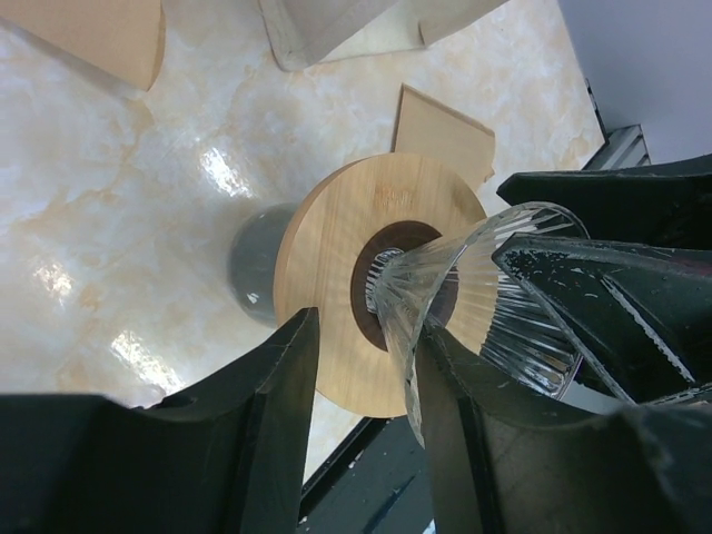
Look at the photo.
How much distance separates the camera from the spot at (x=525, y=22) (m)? 0.435
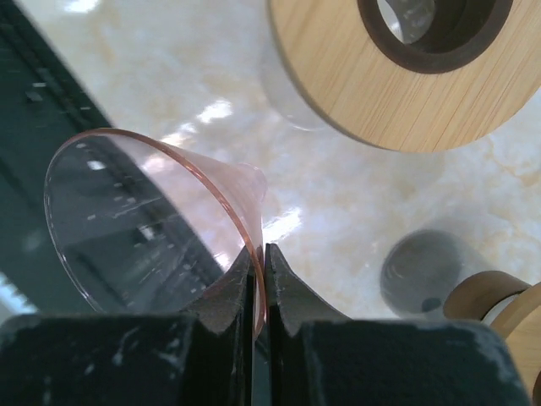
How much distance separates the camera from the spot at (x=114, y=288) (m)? 0.171
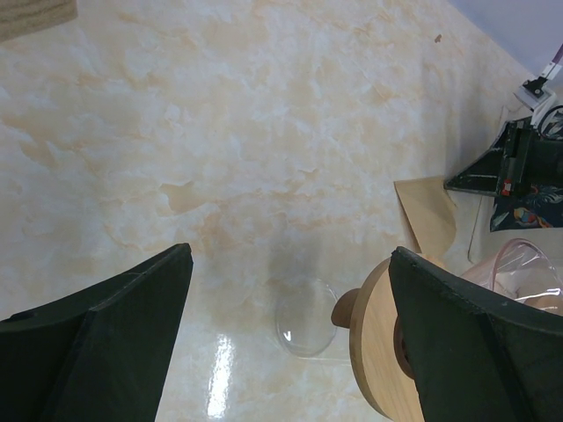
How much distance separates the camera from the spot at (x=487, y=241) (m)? 0.538
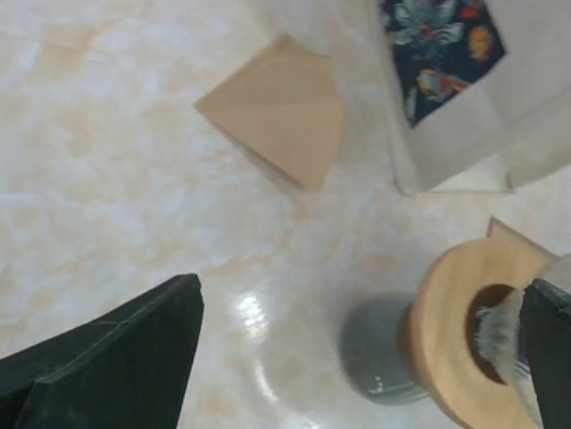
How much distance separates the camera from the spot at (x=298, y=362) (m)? 0.422
